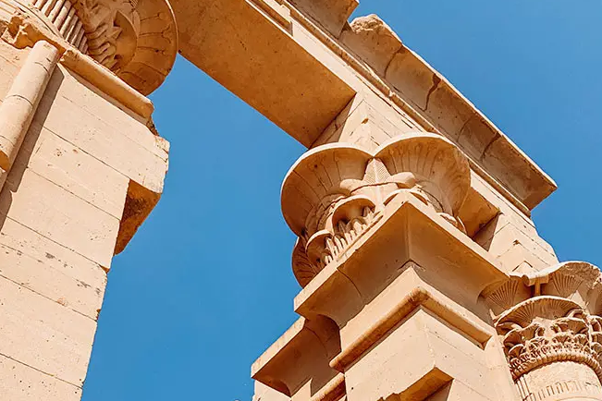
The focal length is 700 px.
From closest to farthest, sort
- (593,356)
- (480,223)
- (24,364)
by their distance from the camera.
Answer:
(24,364) → (593,356) → (480,223)

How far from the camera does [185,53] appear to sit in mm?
7769

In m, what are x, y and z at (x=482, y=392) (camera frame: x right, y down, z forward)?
(1.23, 1.30, 4.78)

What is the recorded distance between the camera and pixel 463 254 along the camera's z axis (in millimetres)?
5482

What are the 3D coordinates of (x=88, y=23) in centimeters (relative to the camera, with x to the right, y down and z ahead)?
(-147, -122, 481)

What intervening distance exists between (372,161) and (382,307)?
1657 millimetres

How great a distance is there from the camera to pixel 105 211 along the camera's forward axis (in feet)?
11.4

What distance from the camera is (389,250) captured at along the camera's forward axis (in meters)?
5.32

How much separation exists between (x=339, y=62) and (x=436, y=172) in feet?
7.99

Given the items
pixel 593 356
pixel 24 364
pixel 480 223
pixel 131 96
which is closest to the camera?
pixel 24 364

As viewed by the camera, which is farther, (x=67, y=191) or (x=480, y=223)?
(x=480, y=223)

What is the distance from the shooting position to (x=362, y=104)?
7.88 metres

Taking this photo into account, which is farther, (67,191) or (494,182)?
(494,182)

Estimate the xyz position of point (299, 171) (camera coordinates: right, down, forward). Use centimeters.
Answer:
(-2, -27, 638)

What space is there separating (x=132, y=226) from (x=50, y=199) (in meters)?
0.83

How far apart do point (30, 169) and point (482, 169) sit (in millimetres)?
7062

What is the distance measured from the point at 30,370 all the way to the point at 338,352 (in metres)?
3.57

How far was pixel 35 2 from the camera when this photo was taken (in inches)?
171

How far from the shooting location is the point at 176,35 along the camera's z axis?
610 cm

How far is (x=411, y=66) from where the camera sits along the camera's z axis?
9.20 metres

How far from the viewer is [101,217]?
3427 millimetres

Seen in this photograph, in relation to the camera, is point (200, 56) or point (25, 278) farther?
point (200, 56)

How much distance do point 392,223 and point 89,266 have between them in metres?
2.66
